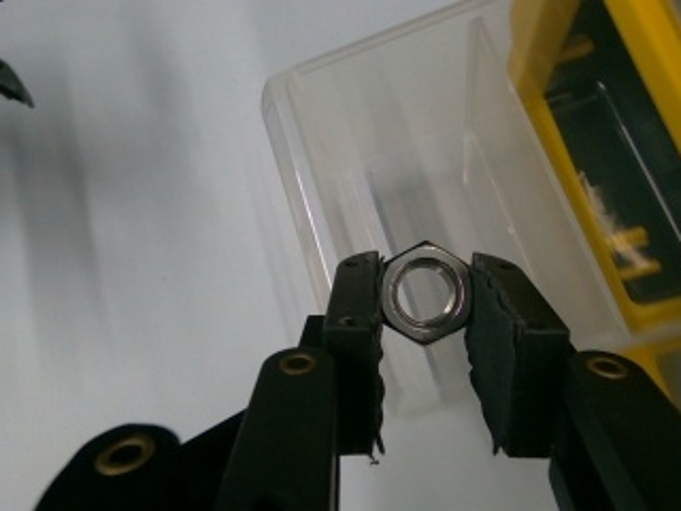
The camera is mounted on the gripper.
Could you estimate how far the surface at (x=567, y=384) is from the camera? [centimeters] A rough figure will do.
About 7 cm
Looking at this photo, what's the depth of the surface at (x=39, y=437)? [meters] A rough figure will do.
About 0.25 m
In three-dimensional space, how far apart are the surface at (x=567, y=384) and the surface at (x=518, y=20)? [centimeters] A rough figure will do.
About 16 cm
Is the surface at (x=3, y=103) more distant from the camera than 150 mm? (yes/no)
Yes
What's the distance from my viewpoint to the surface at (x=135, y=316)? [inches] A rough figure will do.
About 10 in
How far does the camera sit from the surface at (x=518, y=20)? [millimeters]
About 179 mm
